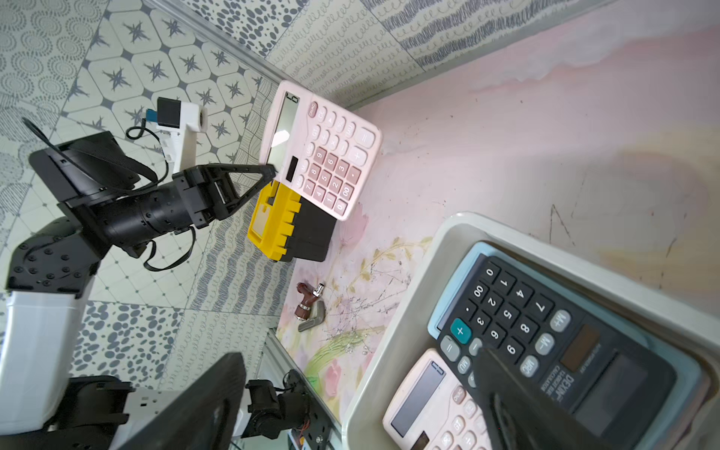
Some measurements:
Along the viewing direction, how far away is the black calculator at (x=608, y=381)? About 169 mm.
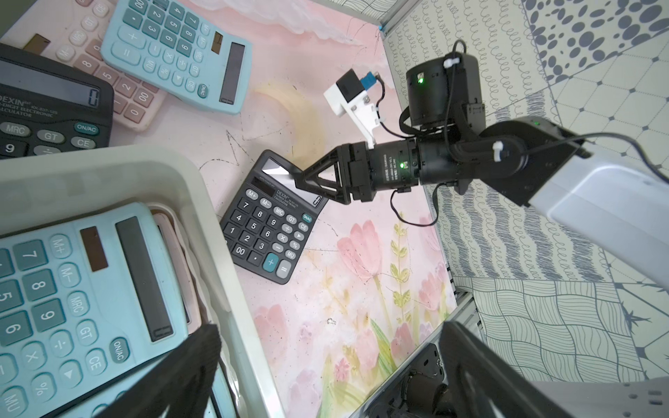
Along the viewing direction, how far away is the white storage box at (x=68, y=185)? About 147 mm.
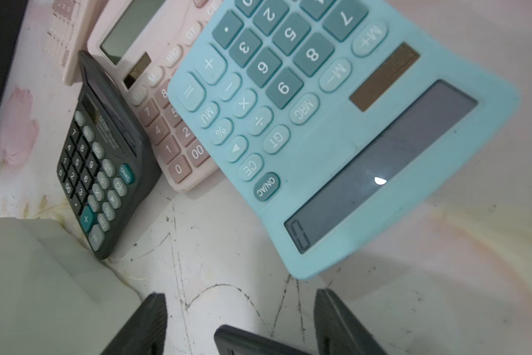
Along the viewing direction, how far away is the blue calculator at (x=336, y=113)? About 134 mm.
